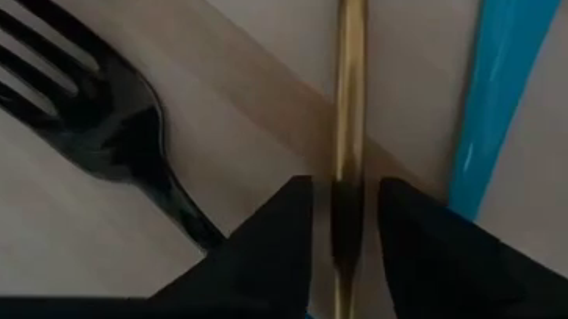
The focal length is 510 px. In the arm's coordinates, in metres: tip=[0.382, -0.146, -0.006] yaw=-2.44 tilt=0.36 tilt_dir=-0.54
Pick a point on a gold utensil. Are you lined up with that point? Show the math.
Gold utensil: pixel (348, 160)
Where the gripper would land: (355, 205)
Offset right in the image ~ -0.002 m
Offset up in the image ~ 0.011 m
Image right, in the arm's axes = (cos(yaw), sin(yaw)) = (cos(-2.44), sin(-2.44)) = (-0.764, -0.645)
Image up, in the arm's axes = (-sin(yaw), cos(yaw)) = (0.645, -0.764)
Move = offset right * image right + offset up * image up = -0.002 * (-0.764, -0.645) + 0.011 * (0.645, -0.764) = (0.009, -0.007) m
Goal = tip + move = (0.382, -0.146) + (0.009, -0.007) = (0.391, -0.153) m
Length of the move = sqrt(0.009**2 + (-0.007)**2) = 0.011 m
Lined up (within 0.02 m)? 0.011 < 0.02, so yes
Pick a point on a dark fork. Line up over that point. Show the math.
Dark fork: pixel (105, 127)
Where the gripper would land: (355, 205)
Offset right in the image ~ -0.051 m
Offset up in the image ~ 0.017 m
Image right, in the arm's axes = (cos(yaw), sin(yaw)) = (cos(-2.44), sin(-2.44)) = (-0.764, -0.645)
Image up, in the arm's axes = (-sin(yaw), cos(yaw)) = (0.645, -0.764)
Move = offset right * image right + offset up * image up = -0.051 * (-0.764, -0.645) + 0.017 * (0.645, -0.764) = (0.050, 0.020) m
Goal = tip + move = (0.382, -0.146) + (0.050, 0.020) = (0.432, -0.126) m
Length of the move = sqrt(0.050**2 + 0.020**2) = 0.054 m
Already lined up (within 0.02 m)? 0.054 >= 0.02, so no
